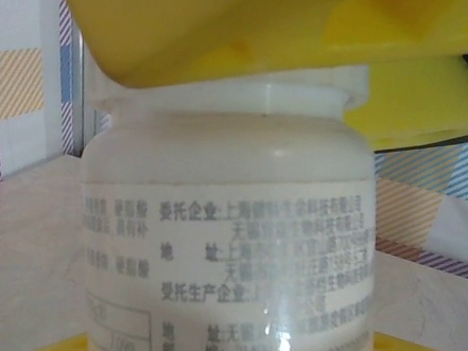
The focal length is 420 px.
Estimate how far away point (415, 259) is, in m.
0.599
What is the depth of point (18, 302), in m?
0.368
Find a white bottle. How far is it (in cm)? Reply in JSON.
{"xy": [229, 251], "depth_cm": 4.9}
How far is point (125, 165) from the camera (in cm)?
5.2
